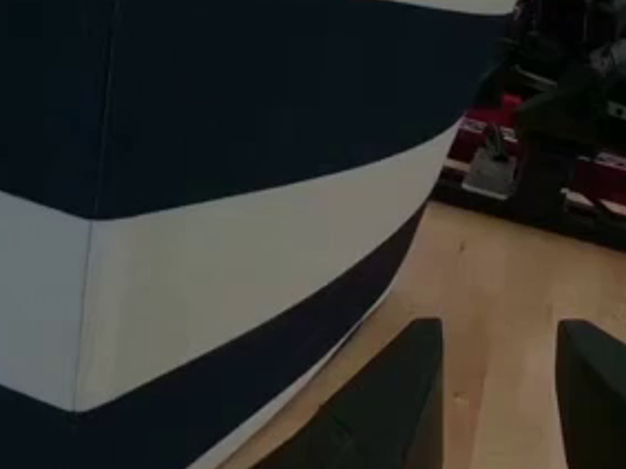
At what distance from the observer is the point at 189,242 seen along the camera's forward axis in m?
0.234

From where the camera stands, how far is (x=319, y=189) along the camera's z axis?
0.284 metres

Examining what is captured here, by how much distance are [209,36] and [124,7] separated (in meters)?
0.023

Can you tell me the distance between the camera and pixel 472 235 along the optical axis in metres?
0.688

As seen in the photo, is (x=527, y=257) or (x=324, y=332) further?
(x=527, y=257)

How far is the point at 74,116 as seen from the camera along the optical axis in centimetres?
19.7

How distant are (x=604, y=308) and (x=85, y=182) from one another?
48.9cm

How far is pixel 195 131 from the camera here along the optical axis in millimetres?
210

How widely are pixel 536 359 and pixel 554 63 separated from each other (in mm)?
243

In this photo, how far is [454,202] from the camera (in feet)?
2.504

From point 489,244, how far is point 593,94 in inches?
7.51

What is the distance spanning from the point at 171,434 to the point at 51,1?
16.9 cm

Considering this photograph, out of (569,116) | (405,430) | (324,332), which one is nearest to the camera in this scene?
(405,430)

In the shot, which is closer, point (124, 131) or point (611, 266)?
point (124, 131)

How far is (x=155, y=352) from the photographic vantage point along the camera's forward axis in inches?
9.86

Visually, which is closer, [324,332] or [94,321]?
[94,321]

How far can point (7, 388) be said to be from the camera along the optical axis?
0.822 feet

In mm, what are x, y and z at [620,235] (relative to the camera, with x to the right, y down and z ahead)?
(325, 1, 717)

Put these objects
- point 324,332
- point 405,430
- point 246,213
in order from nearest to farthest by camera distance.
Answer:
point 405,430 < point 246,213 < point 324,332

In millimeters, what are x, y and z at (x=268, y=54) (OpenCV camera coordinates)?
(-12, -53, 214)

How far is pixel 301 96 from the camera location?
23.8 cm

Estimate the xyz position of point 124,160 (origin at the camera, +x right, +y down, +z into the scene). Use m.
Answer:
(-0.048, -0.019, 0.199)

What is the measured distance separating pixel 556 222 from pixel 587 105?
0.223 metres
